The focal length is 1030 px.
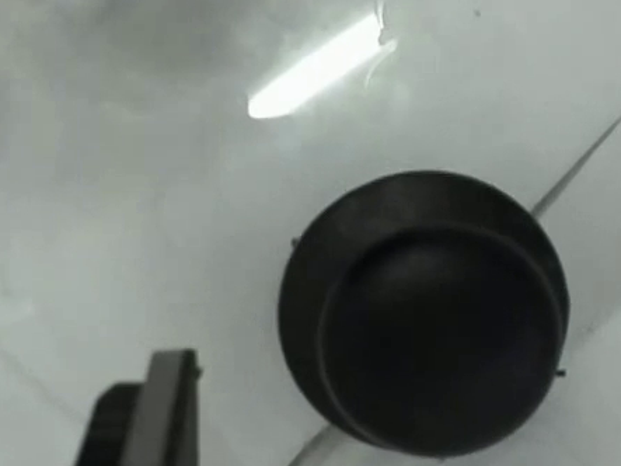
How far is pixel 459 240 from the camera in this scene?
19.1cm

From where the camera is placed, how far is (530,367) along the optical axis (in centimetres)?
19.3

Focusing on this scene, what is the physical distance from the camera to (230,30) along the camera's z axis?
0.782 ft

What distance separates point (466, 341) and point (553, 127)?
0.240ft

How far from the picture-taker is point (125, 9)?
23.7 centimetres

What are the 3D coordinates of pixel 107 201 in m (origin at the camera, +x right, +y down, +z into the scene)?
(-0.048, -0.007, 0.244)

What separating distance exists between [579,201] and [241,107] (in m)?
0.082

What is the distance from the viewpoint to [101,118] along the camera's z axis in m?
0.241

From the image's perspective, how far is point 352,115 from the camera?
241 millimetres

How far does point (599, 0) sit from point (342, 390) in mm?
111

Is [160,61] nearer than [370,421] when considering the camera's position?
No

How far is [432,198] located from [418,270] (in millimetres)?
18

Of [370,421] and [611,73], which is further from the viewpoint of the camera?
[611,73]

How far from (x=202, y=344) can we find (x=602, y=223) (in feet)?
0.327

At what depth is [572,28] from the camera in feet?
0.785

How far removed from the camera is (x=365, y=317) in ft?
0.628

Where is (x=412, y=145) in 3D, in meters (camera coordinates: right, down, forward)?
(0.024, -0.020, 0.243)

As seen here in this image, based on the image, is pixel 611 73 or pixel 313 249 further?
pixel 611 73

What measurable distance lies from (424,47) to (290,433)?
3.86 inches

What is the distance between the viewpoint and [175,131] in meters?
0.241

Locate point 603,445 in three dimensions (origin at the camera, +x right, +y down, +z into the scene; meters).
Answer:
(0.072, 0.053, 0.254)
